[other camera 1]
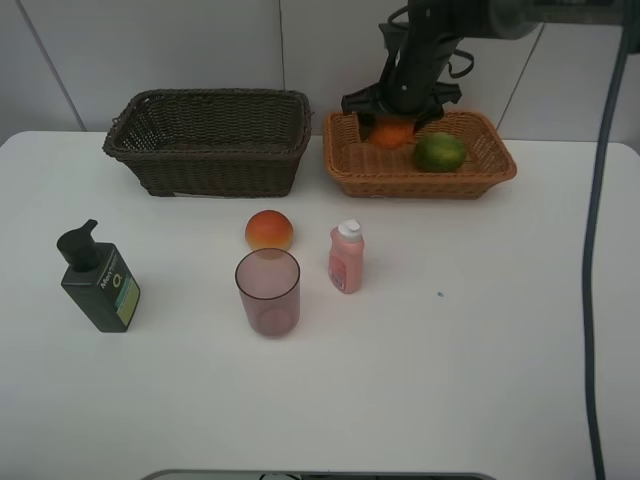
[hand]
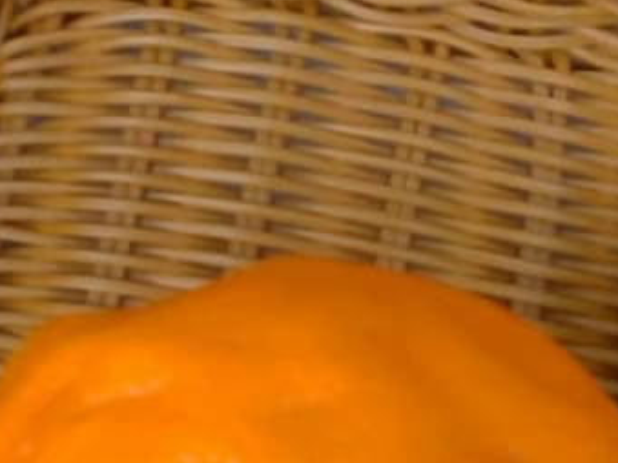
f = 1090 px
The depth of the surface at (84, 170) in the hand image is 21 centimeters.
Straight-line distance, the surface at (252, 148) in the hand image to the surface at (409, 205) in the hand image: 3 centimeters.
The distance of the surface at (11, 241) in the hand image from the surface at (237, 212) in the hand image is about 4 centimeters.
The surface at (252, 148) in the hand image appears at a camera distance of 21 centimeters.
